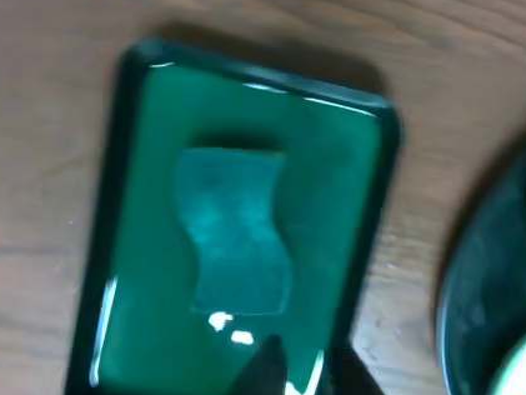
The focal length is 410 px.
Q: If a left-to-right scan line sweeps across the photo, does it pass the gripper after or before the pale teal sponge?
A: after
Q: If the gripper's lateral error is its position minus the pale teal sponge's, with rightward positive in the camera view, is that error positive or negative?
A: positive
